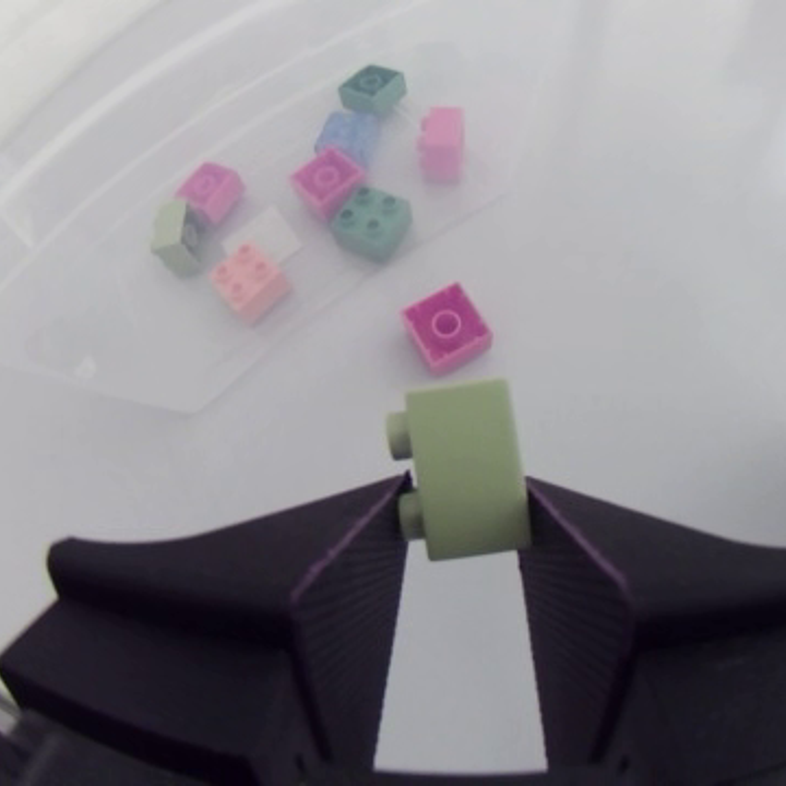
how wide would u say the light green brick is -> The light green brick measures 2.0 centimeters across.
Actual length of the light green brick, please. -> The longest measurement of the light green brick is around 3.2 centimeters.
What's the depth to the light green brick? -> The distance from the camera to the light green brick is 9.0 centimeters.
